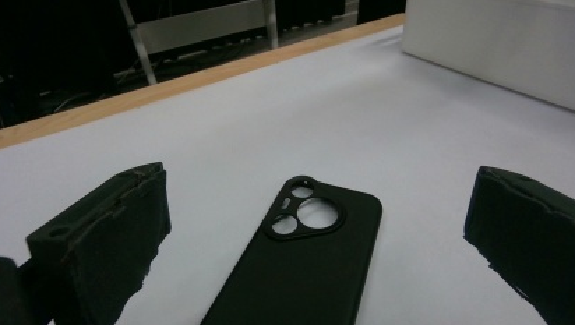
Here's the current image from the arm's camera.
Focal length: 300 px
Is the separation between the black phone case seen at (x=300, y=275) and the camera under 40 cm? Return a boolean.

true

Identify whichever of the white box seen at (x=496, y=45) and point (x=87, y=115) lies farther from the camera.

point (x=87, y=115)

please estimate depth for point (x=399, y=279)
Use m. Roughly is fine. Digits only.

0.18

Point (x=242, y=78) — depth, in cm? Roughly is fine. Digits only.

41

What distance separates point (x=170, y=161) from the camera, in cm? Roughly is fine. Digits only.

28

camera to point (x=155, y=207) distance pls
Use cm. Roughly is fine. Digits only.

8

